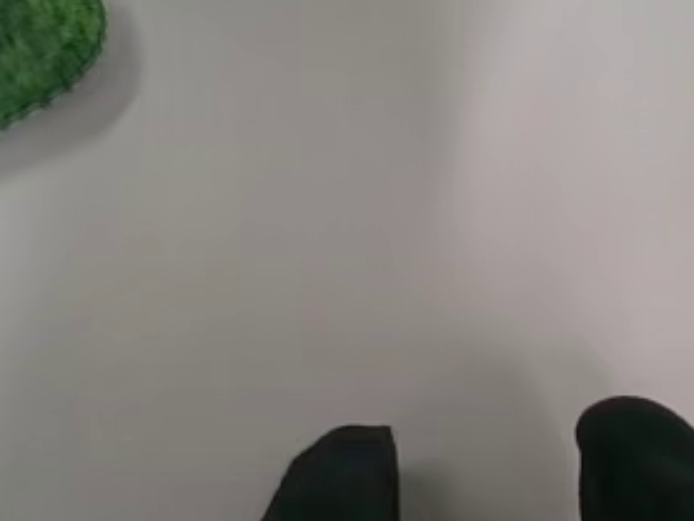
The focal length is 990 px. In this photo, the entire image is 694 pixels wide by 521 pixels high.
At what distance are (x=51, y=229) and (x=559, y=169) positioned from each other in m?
0.07

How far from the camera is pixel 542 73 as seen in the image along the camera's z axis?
0.490 ft

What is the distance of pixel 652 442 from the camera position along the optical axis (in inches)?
3.15

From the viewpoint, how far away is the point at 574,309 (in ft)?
0.41

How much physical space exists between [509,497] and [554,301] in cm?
2.9

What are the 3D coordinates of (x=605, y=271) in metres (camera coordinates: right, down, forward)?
(0.034, 0.001, 0.130)

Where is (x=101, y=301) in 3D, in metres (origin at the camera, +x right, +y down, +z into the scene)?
(-0.030, 0.005, 0.127)

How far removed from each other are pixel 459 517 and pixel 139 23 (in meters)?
0.09

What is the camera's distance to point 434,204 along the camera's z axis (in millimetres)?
135

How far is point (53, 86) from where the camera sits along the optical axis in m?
0.14

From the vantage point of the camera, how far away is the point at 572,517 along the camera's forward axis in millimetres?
109

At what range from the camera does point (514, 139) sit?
0.466 ft

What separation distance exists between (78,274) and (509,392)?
0.06 metres

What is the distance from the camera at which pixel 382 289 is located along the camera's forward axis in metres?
0.13

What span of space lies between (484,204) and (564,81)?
1.06 inches

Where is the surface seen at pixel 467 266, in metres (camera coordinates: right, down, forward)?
(0.016, 0.001, 0.129)

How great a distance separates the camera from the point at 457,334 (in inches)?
4.86

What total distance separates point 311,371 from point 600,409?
0.138ft
